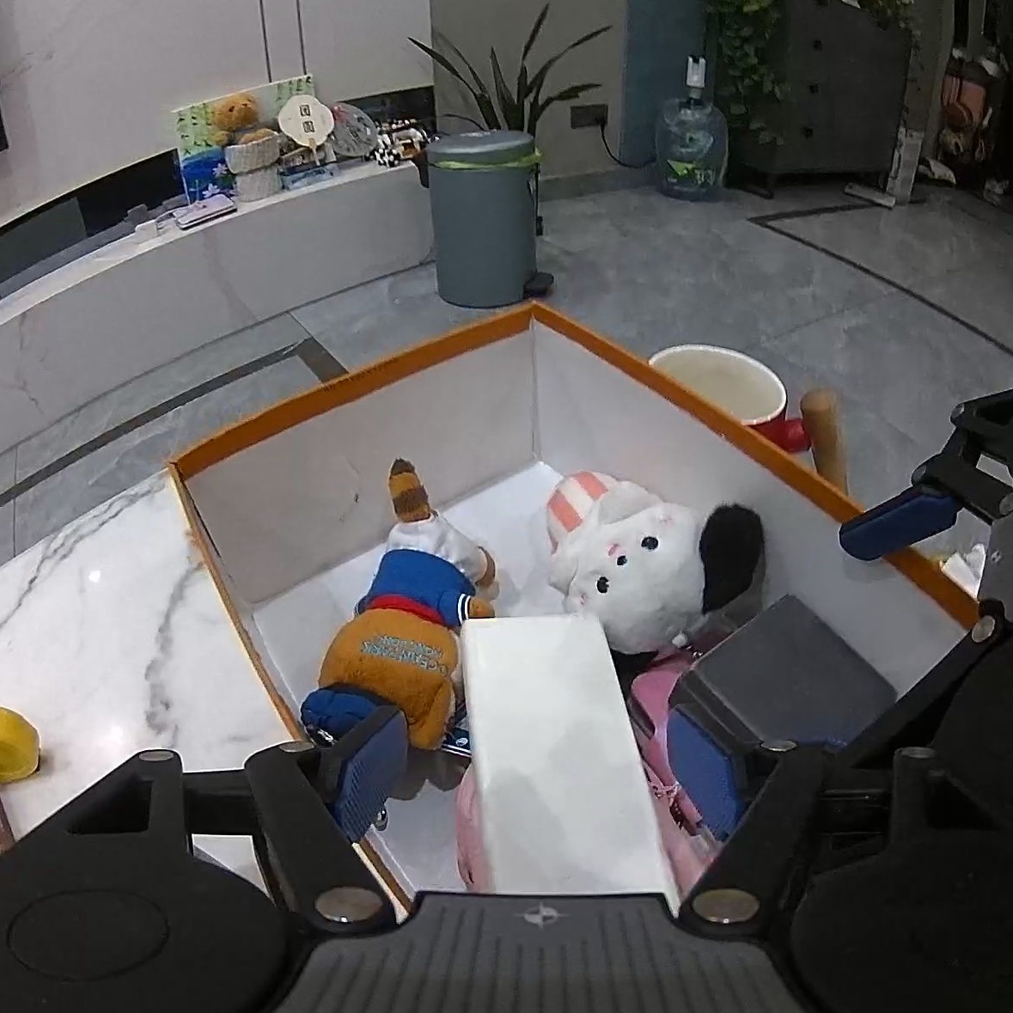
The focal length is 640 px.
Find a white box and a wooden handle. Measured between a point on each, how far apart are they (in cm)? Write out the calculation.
White box: pixel (556, 730), depth: about 23.3 cm
Wooden handle: pixel (825, 437), depth: about 33.3 cm
Difference in the image plane: about 20.4 cm
Depth difference = 33.3 - 23.3 = 10.0 cm
Straight-line distance = sqrt(difference in the image plane^2 + depth difference^2) = sqrt(20.4^2 + 10.0^2) = 22.7 cm
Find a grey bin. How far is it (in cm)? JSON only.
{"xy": [483, 223], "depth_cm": 129.3}
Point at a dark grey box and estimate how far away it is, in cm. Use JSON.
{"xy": [788, 679], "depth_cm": 25.3}
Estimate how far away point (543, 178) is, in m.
1.99
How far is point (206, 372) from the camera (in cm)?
131.7
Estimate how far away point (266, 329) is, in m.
1.44
